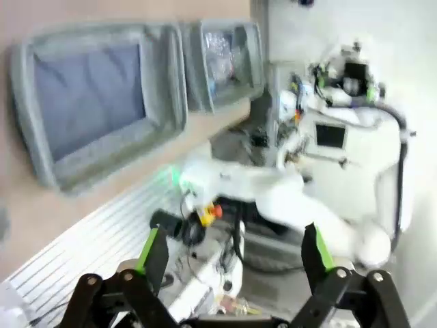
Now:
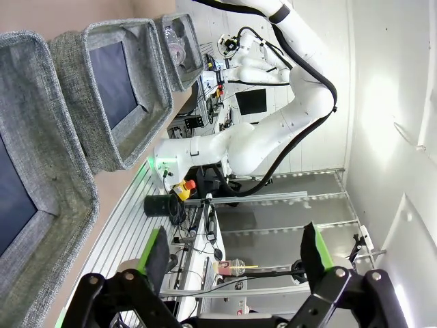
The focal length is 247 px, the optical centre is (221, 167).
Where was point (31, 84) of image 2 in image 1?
out of view
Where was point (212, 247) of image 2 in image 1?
[221, 279]
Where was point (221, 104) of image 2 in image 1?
[295, 129]
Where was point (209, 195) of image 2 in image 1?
[242, 227]
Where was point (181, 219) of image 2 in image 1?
[196, 240]
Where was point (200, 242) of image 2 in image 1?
[206, 271]
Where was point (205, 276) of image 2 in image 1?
[199, 305]
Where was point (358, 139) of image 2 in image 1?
[424, 207]
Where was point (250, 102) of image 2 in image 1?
[328, 135]
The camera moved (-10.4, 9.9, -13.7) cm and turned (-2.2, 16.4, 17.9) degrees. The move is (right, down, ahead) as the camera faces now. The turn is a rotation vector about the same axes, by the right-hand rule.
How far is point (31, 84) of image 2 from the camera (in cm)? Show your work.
Same point in image 1: out of view, so can't triangulate
Depth by eye: about 19.3 cm
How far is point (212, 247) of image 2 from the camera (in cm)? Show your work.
Same point in image 1: (221, 279)
Lens distortion: too large to triangulate
Depth by eye: about 119.9 cm
